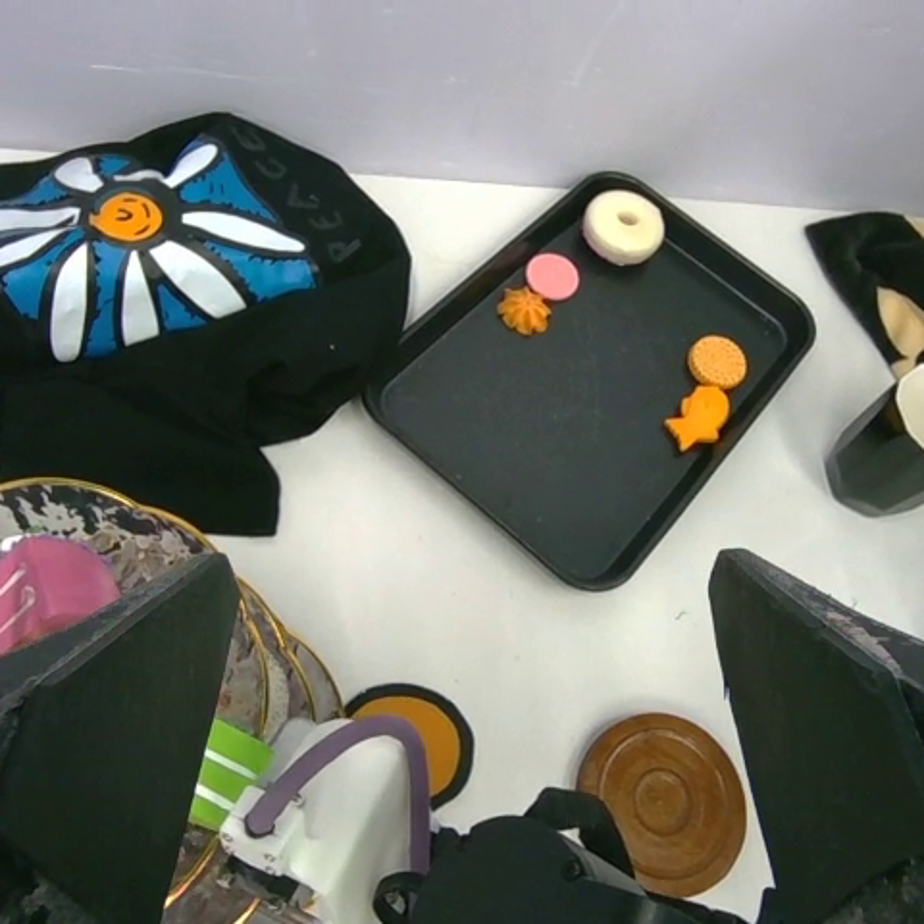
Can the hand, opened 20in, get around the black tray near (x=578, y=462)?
Yes.

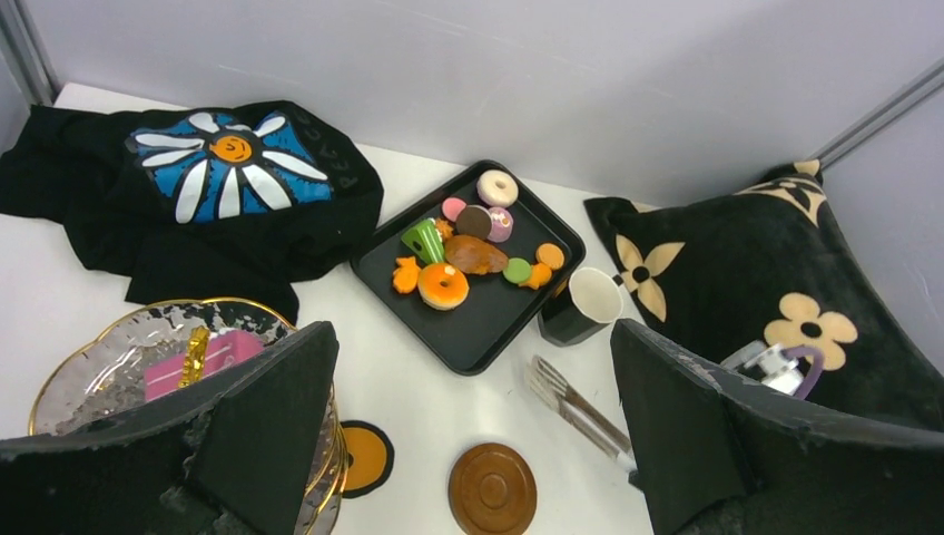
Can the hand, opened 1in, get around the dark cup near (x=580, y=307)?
No.

